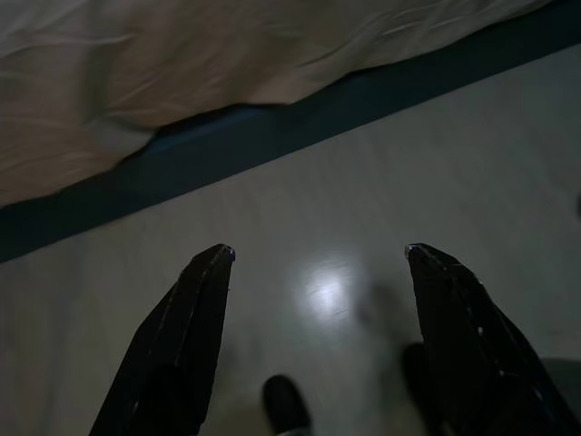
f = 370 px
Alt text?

Two dark gripper fingers over a dim, pale, shiny surface with draped pale fabric along the top.

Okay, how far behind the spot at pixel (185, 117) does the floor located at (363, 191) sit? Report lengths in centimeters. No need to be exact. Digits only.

23

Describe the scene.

A dimly lit view looks down on a pale, smooth surface with a bright reflection near the middle. Wrinkled, pale fabric hangs over a dark band across the upper left and top. Two black gripper fingers reach in from the bottom, with dark rounded shapes visible near them.

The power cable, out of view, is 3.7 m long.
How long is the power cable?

3.7 m

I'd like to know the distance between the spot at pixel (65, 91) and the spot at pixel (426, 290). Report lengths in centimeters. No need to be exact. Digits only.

43

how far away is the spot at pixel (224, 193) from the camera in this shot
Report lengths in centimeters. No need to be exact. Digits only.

77

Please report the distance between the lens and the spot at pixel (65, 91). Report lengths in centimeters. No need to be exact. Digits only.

39

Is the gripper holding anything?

No, nothing is between its fingers.

